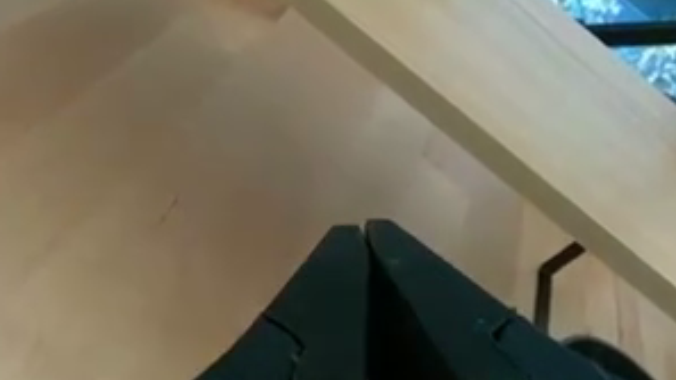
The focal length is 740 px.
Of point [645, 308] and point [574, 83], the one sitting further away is point [645, 308].
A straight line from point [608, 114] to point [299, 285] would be 31.6 cm long.
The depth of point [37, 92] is 34.5 cm.
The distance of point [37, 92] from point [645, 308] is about 47.6 cm.
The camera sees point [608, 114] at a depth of 36.7 cm.
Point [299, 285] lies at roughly 8.5 cm from the camera.
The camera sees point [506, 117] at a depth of 29.5 cm.
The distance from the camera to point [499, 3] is 37.6 cm.
